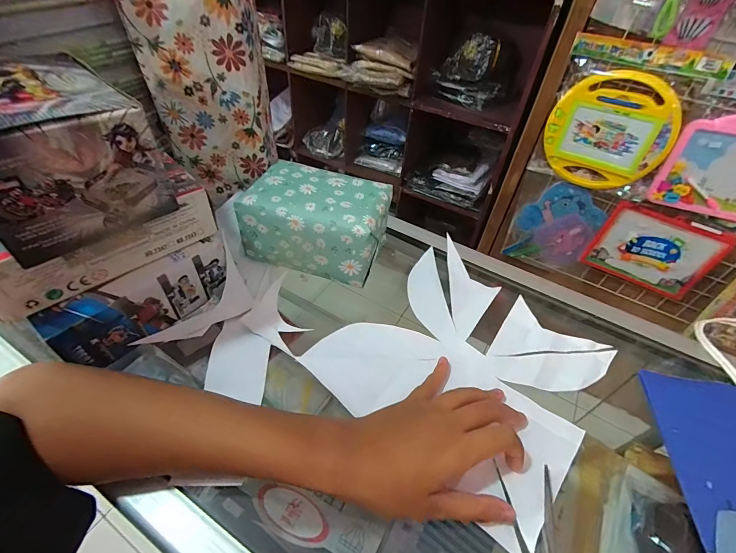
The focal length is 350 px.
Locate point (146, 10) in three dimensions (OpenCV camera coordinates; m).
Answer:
(-0.184, -0.220, 0.294)

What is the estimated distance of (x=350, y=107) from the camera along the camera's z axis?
134.8 centimetres

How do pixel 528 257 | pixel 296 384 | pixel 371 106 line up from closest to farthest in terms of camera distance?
1. pixel 296 384
2. pixel 528 257
3. pixel 371 106

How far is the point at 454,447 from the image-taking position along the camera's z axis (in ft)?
0.764

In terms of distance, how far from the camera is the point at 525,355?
33.9 cm

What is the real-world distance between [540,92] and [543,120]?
2.83 inches

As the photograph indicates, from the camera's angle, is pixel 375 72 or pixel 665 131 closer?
pixel 665 131

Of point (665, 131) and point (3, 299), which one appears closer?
point (3, 299)

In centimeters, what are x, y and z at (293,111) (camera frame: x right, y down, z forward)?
(-30.8, -68.6, 147.1)

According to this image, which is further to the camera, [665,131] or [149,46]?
[665,131]

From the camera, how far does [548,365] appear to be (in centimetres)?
33.5

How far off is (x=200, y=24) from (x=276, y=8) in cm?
120.0

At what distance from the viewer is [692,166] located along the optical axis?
0.847 m

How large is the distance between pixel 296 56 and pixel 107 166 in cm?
135.4

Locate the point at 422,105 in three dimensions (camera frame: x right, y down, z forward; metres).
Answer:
(0.180, -0.562, 1.165)

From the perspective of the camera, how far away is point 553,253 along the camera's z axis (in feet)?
3.825

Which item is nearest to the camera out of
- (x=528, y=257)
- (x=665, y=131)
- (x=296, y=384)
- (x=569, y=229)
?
(x=296, y=384)

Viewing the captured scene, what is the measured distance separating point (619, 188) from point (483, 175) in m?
0.445

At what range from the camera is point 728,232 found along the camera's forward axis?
902mm

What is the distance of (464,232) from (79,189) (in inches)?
64.24

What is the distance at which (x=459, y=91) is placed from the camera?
44.19 inches

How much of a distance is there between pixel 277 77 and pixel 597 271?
1486mm

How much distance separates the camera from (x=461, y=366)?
0.324m
